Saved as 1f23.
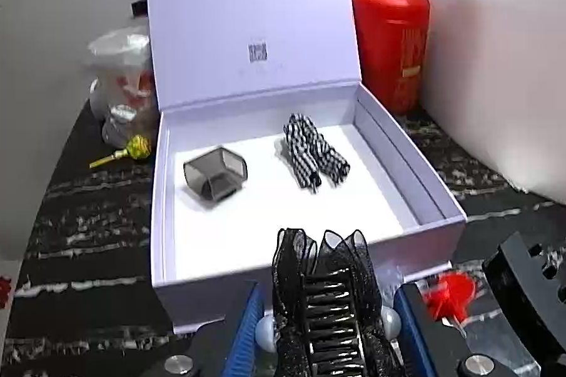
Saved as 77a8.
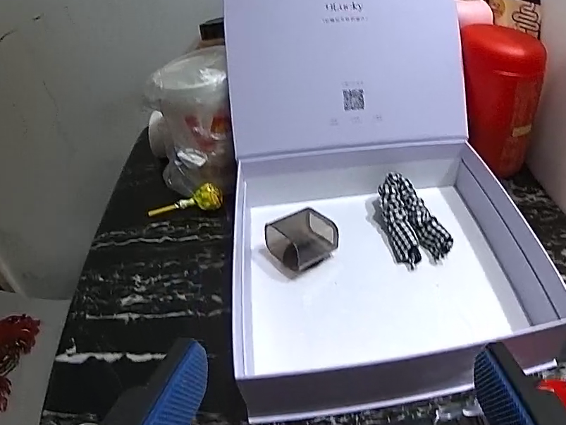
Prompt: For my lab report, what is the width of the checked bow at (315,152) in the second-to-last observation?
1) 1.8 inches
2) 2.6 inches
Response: 1) 1.8 inches

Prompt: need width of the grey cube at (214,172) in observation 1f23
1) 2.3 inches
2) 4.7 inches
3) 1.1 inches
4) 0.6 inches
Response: 1) 2.3 inches

